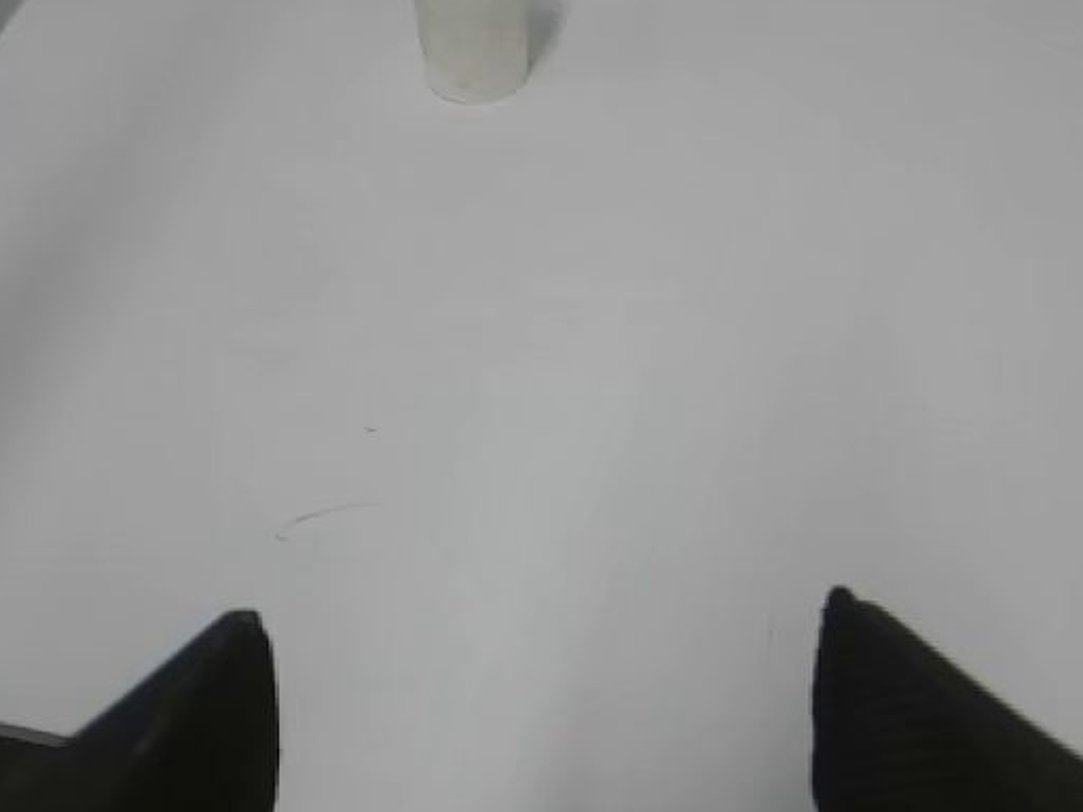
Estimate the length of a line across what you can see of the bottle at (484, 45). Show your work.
True size ≈ 5.2 cm
Edges: (421, 45), (527, 45)
Size in pixels = 527 − 421 = 106 px
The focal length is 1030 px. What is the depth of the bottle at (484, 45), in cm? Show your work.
Depth = focal length × true size ÷ size in pixels = 1030 × 5.2 ÷ 106 = 50.5 cm
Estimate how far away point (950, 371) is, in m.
0.425
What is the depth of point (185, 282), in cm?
46.6
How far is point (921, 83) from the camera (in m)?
0.534
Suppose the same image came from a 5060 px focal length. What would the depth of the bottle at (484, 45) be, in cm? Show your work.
Depth = focal length × true size ÷ size in pixels = 5060 × 5.2 ÷ 106 = 248.2 cm
